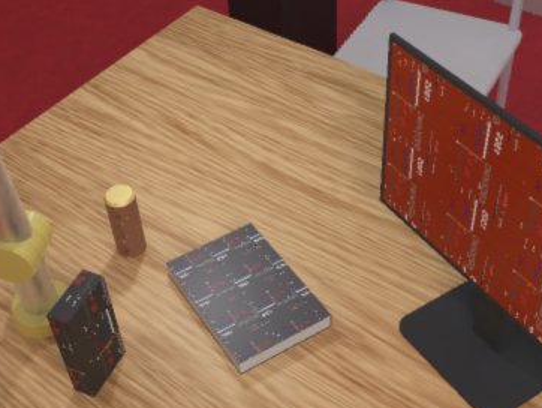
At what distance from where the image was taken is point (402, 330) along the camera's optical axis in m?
1.342

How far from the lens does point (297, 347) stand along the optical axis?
1.339m

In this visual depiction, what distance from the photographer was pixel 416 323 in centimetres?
135.0

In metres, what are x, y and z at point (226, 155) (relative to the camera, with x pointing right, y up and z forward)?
(-0.087, 0.095, 1.680)

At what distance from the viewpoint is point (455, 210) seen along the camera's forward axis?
121.8cm

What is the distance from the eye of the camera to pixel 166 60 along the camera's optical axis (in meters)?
1.923

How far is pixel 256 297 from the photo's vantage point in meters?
1.378

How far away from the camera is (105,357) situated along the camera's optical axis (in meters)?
1.288

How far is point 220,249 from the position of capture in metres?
1.458

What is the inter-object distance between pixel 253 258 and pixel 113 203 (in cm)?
25.2

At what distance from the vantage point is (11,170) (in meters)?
1.682

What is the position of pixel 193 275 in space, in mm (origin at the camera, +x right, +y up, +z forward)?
(-129, -119, 1419)

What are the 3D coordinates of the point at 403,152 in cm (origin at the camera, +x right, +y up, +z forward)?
(19.5, 7.6, 127.4)
